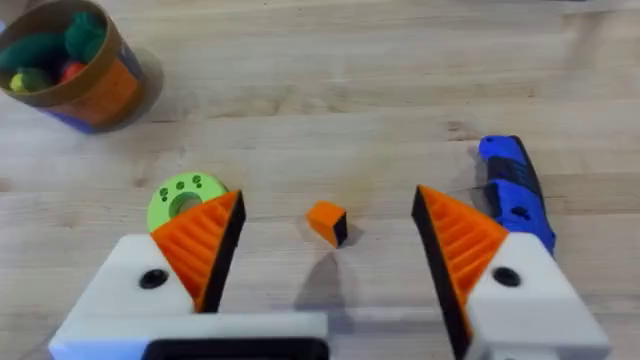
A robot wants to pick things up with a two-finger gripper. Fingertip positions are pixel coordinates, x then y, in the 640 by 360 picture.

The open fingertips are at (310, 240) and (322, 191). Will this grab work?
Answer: Yes

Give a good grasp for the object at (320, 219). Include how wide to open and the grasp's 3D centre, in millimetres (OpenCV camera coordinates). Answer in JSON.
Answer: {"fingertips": [[312, 237], [340, 200]], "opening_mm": 43, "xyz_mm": [2, 41, 338]}

